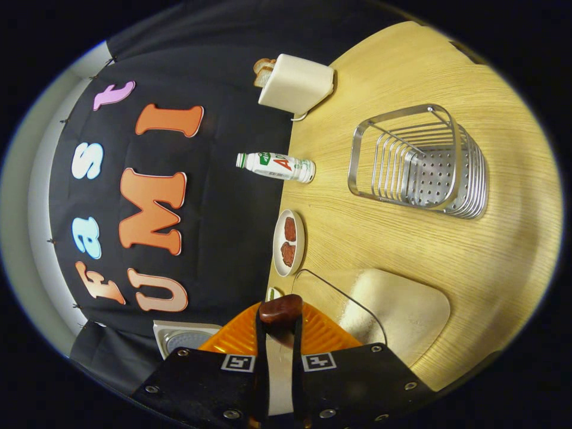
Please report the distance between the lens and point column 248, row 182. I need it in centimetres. 73.9 centimetres
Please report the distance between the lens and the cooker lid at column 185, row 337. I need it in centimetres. 34.8 centimetres
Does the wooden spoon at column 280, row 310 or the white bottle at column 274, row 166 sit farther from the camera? the white bottle
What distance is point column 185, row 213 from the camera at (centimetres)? 68.3 centimetres
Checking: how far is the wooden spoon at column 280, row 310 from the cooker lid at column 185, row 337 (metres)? 0.475 metres
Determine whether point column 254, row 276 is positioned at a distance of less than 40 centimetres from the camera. no
